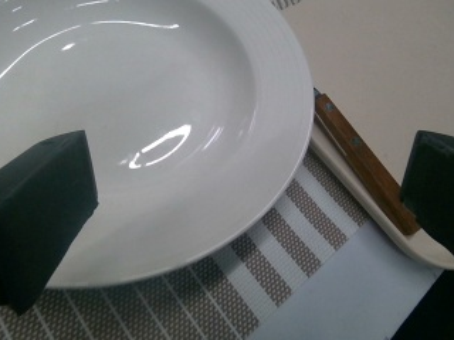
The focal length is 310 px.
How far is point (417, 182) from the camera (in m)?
0.081
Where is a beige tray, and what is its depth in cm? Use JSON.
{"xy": [419, 68], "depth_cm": 24.3}
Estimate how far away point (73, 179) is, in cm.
7.8
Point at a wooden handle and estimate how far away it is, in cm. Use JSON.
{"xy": [382, 186], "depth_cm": 17.9}
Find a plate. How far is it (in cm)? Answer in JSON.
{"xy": [172, 75], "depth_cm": 19.2}
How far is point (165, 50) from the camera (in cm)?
19.8
